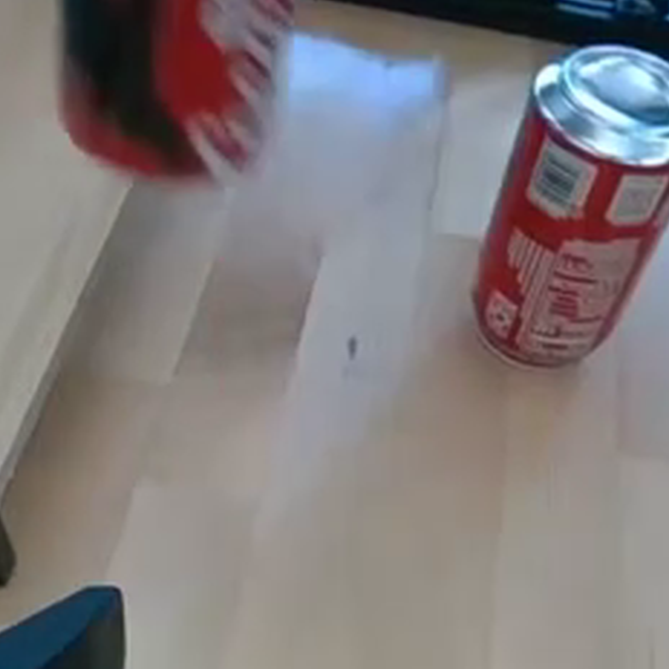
Is the width of the red Coca-Cola can at (615,119) small enough for fingers that open to 40 millimetres? (yes/no)

no

Which way does the red Coca-Cola can at (615,119) need to move, left or right, to be horizontally centred in the photo?

left

